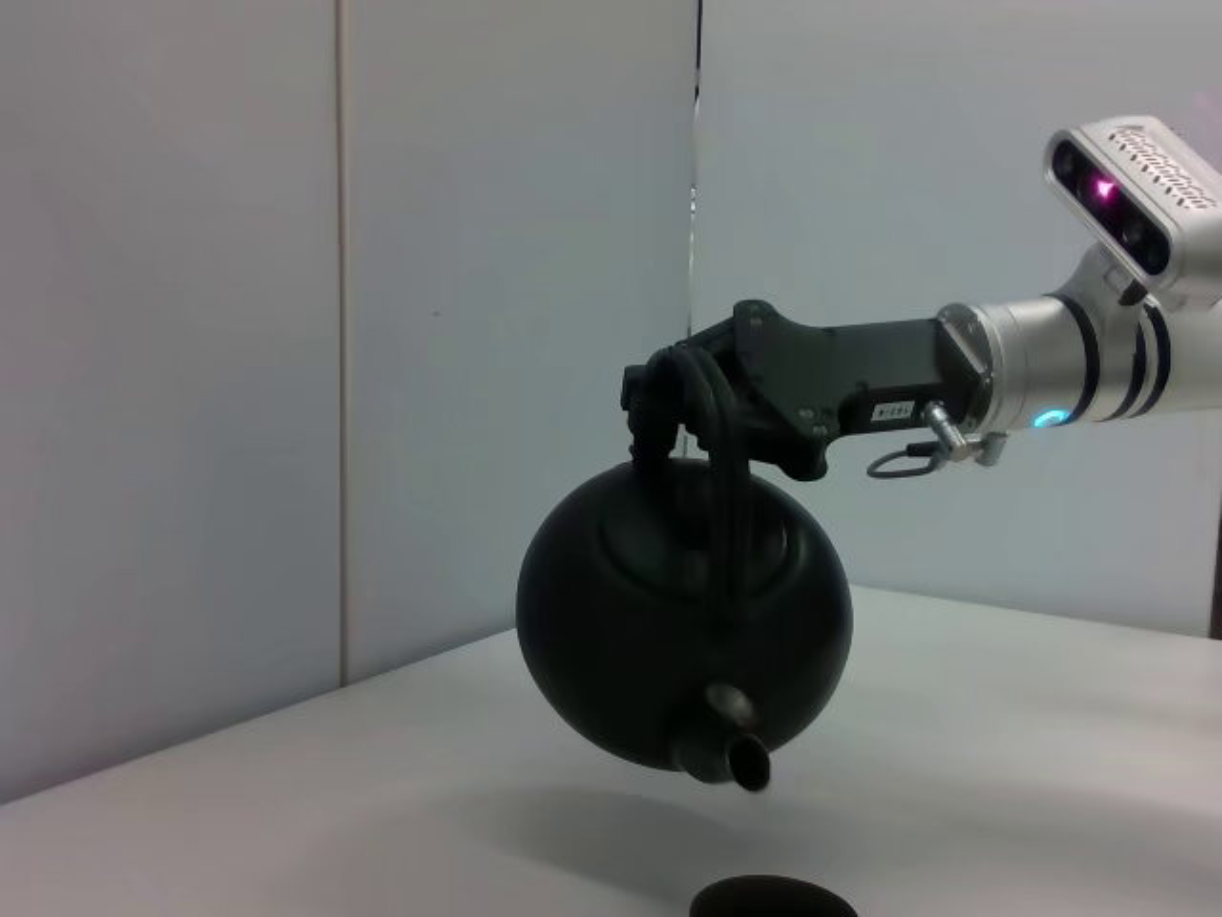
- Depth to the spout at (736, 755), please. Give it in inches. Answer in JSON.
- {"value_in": 14.5}
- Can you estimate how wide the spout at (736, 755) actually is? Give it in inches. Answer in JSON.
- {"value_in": 0.6}
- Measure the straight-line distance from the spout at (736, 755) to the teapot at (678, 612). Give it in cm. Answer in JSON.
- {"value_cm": 5.1}
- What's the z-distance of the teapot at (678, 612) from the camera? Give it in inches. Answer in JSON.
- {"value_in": 15.4}
